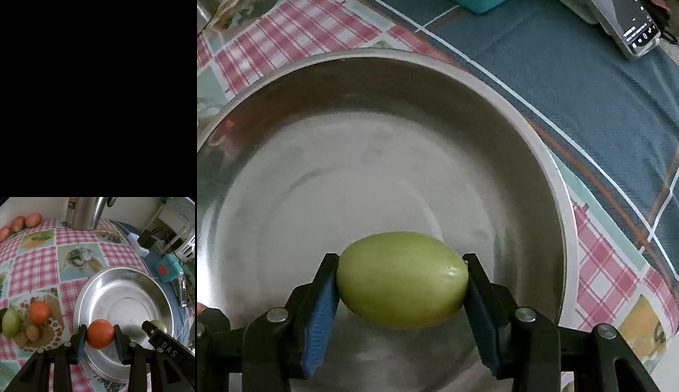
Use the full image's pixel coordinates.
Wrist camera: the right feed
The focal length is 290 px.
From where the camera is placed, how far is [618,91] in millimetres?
178

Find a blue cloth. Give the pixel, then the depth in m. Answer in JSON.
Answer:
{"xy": [609, 90], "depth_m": 0.178}

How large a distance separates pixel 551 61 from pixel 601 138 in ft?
0.220

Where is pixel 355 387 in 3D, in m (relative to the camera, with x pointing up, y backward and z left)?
(-0.107, -0.129, 0.041)

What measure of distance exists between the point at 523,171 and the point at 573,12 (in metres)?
0.187

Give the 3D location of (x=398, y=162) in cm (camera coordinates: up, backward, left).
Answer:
(1.9, -16.1, 2.2)

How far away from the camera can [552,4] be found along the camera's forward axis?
0.202 m

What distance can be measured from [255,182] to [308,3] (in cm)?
17.7

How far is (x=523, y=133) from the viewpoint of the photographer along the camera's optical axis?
0.130m

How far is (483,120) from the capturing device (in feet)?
0.464

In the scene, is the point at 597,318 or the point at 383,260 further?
the point at 597,318

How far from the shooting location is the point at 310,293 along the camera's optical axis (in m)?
0.084

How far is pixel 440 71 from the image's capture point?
139 millimetres

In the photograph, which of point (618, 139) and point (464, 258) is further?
point (618, 139)

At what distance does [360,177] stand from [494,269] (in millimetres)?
90

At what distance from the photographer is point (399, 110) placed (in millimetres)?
161

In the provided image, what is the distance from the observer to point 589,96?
0.577 ft

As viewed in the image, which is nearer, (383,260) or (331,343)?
(383,260)

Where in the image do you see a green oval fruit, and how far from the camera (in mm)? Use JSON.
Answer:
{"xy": [401, 279], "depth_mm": 94}
